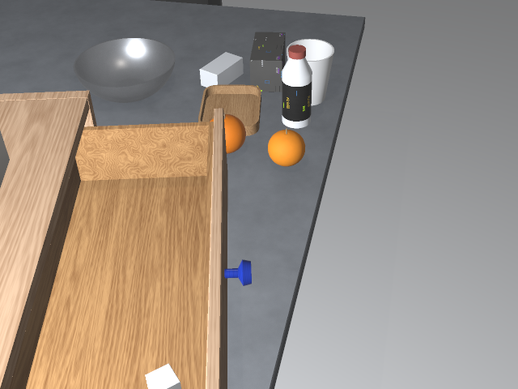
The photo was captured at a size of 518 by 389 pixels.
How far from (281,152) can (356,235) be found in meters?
0.901

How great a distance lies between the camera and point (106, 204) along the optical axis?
0.884 m

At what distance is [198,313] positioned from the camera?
2.431 feet

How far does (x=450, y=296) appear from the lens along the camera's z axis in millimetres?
1791

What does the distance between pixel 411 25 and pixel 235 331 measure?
2388mm

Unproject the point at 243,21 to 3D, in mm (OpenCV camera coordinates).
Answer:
(-37, -405, 1598)

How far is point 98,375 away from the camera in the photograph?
0.682 metres

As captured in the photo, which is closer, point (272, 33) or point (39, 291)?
point (39, 291)

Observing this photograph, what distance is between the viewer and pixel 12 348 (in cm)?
56.4

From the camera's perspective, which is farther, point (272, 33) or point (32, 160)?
point (272, 33)

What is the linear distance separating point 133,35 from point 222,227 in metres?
0.978

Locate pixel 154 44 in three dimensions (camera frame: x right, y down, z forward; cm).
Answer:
(-21.5, -30.6, 139.6)

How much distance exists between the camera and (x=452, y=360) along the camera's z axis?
163.7 cm

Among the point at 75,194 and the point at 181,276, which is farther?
the point at 75,194

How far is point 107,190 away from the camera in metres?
0.906

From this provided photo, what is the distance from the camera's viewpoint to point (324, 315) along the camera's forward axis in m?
1.751

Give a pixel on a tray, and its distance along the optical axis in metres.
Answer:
[233,104], 1.318 metres

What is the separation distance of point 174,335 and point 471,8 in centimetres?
279.2
